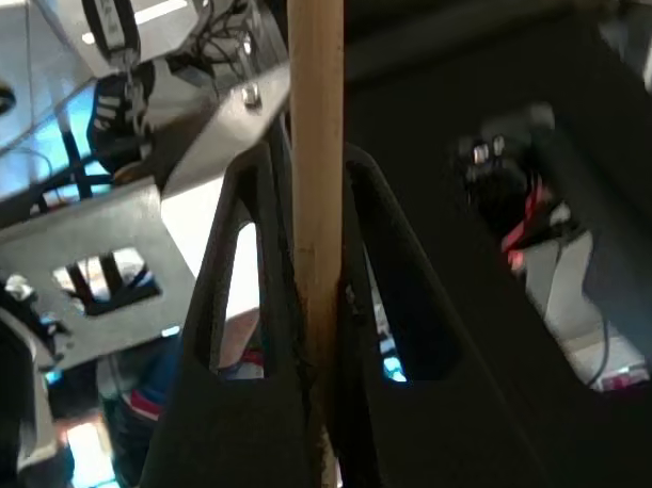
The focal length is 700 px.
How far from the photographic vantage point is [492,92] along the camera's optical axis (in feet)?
1.234

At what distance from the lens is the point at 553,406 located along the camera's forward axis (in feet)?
0.915

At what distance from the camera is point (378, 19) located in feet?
1.480

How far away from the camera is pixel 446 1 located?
1.476ft

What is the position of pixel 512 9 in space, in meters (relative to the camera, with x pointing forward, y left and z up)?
(0.402, -0.103, 0.133)

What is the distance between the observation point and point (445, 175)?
35.2 cm

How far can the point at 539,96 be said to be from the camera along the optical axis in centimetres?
36.8

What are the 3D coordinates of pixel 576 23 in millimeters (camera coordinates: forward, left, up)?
(392, -134, 120)

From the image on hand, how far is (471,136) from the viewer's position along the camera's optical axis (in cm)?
36.2

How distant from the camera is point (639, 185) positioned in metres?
0.329

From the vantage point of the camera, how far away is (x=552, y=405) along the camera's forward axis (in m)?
0.279

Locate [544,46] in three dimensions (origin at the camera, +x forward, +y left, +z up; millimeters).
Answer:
(387, -116, 107)
